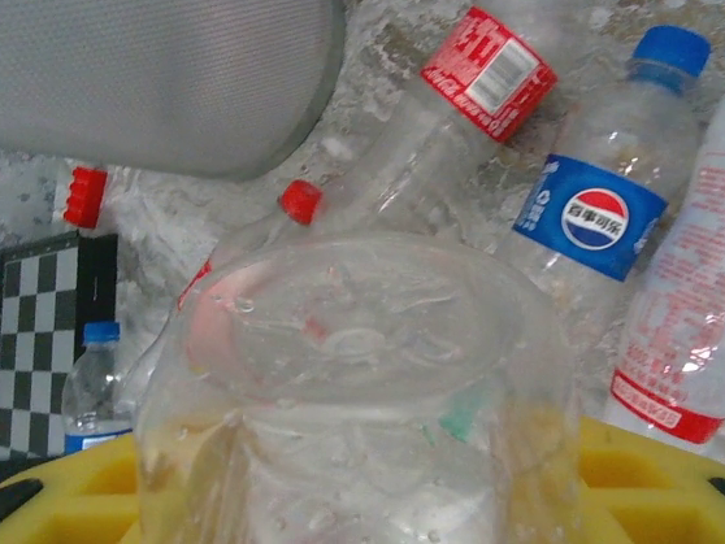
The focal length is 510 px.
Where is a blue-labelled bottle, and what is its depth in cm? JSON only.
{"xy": [625, 147], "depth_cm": 22.5}
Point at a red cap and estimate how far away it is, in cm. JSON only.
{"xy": [299, 199], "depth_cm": 33.5}
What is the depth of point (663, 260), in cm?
21.2
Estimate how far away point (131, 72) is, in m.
0.261
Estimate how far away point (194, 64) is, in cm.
28.3
